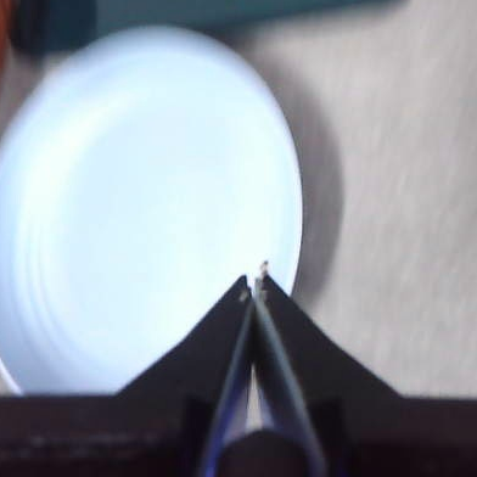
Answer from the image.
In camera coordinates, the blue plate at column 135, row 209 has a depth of 29.8 cm.
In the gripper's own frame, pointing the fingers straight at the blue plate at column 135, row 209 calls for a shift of 6.5 cm to the left and 4.9 cm down.
